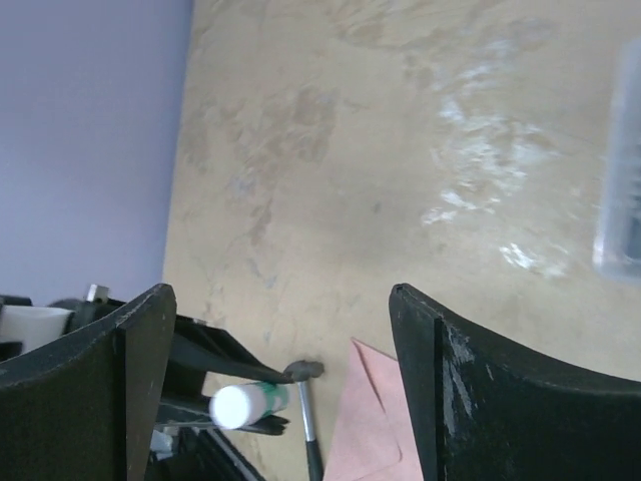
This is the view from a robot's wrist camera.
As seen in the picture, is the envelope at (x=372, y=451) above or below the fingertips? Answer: below
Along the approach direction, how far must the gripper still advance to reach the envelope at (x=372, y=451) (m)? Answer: approximately 0.061 meters
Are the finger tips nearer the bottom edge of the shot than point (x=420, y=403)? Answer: no
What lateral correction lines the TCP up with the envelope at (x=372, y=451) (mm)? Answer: 84 millimeters to the right
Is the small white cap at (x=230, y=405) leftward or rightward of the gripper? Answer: left
